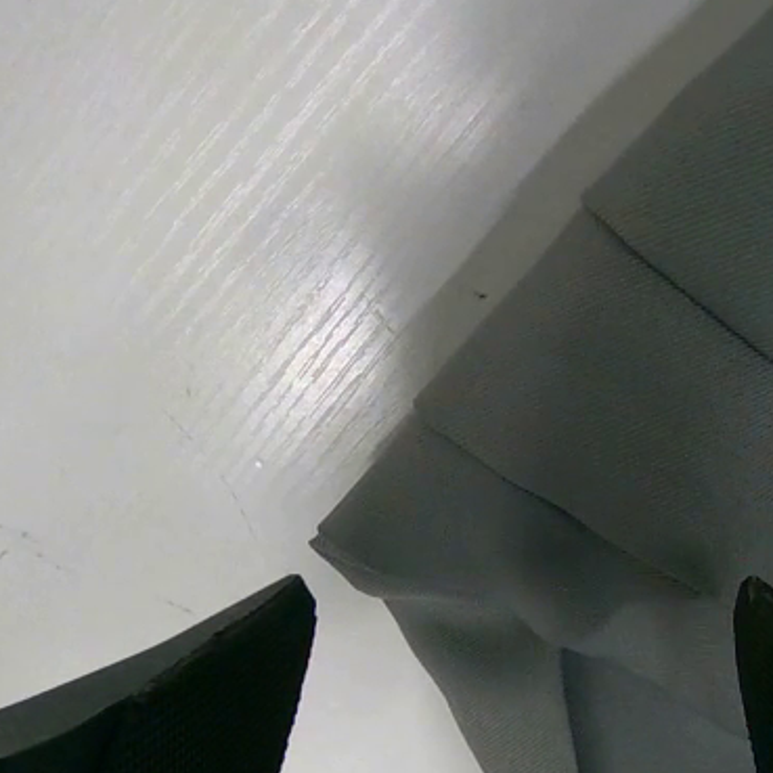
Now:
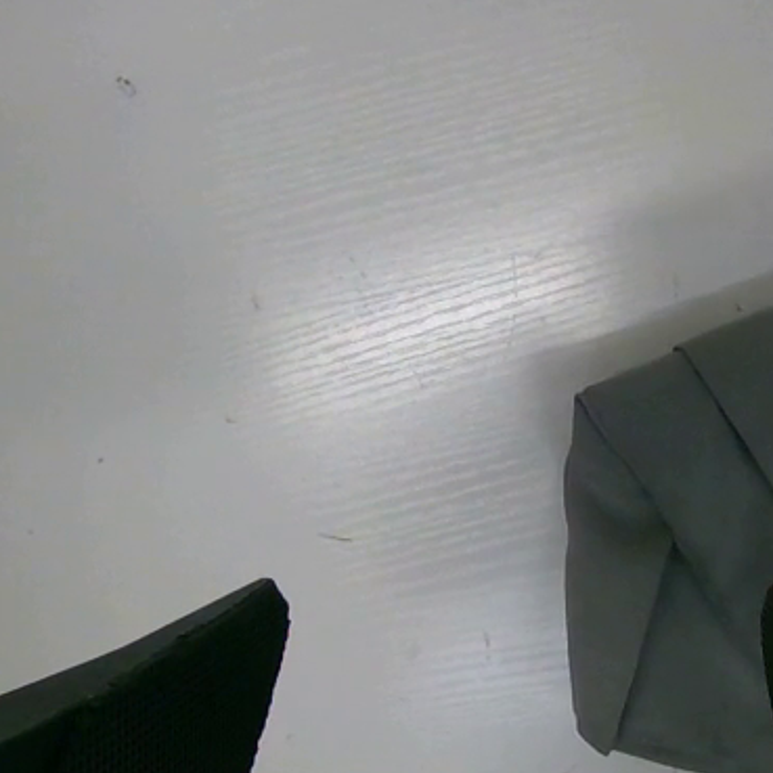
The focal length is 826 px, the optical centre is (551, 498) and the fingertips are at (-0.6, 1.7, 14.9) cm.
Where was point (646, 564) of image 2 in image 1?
[543, 686]
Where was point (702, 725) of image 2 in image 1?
out of view
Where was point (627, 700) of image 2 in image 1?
out of view
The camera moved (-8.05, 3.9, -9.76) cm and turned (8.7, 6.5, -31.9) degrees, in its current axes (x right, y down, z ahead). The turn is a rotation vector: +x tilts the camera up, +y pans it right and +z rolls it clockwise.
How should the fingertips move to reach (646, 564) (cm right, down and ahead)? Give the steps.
In image 1: (543, 686)
Lens distortion: small
With the camera's turn undone = (543, 686) rotated by (-8.7, -6.5, 31.9) degrees = (311, 759)
Shift in x = 311 − 646 = -335 px
Pixels from centre = 311 − 551 = -240 px
Depth = (focal length × move right − pixels from centre × move ahead) / shift = (826 × (-8.05) − (-240) × (-9.76)) / (-335) = (-6649.3 − 2342.4) / (-335) = -8991.7 / (-335) = 26.8 cm
Right of the camera = (x − centre x) × depth / focal length = (646 − 551) × 26.8 / 826 = 3.1 cm
Down from the camera = (y − centre y) × depth / focal length = (564 − 498) × 26.8 / 826 = 2.1 cm
Offset = (right, down, depth) − fingertips = (3.1, 2.1, 26.8) − (-0.6, 1.7, 14.9) = (3.7, 0.4, 11.9) cm
Between the fingers? no
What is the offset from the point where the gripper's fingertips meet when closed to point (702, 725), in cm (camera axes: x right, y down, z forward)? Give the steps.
In image 1: out of view, so can't triangulate
Depth by eye ≈ 28.1 cm
Right of the camera = (x − centre x) × depth / focal length = (702 − 551) × 28.1 / 826 = 5.1 cm
Down from the camera = (y − centre y) × depth / focal length = (725 − 498) × 28.1 / 826 = 7.7 cm
Offset = (right, down, depth) − fingertips = (5.1, 7.7, 28.1) − (-0.6, 1.7, 14.9) = (5.7, 6.0, 13.2) cm
Between the fingers? no
